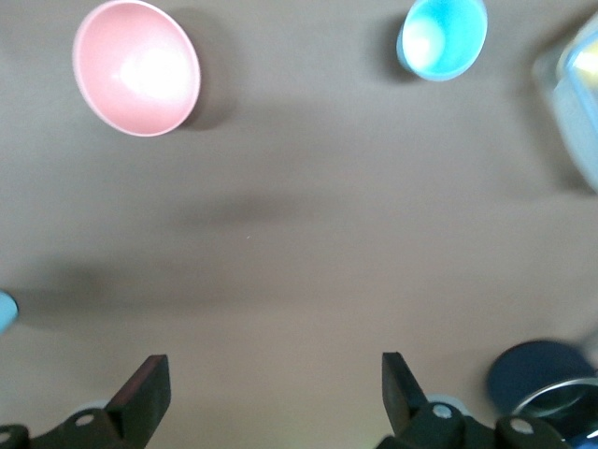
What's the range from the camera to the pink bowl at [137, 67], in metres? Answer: Close to 0.422 m.
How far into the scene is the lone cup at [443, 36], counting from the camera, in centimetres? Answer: Somewhere near 39.9 cm.
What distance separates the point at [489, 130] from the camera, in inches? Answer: Around 17.2 in.
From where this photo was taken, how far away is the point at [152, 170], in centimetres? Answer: The point at [152, 170] sits about 47.9 cm away.
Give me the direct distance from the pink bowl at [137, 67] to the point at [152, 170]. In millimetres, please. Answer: Roughly 126 mm.
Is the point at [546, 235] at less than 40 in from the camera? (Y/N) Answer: Y
